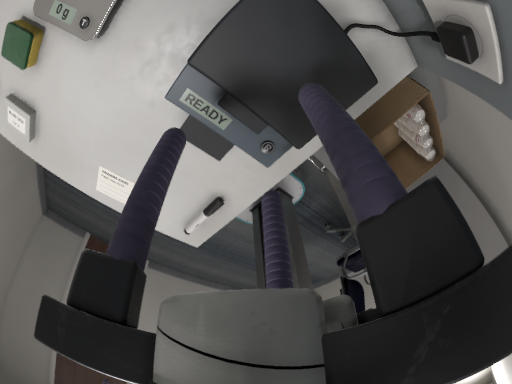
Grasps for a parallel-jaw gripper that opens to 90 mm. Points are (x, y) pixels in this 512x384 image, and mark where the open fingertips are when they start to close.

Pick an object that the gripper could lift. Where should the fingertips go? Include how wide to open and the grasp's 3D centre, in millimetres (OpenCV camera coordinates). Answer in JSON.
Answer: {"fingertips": [[194, 210], [208, 218]], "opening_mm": 36, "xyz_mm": [-112, 47, 408]}

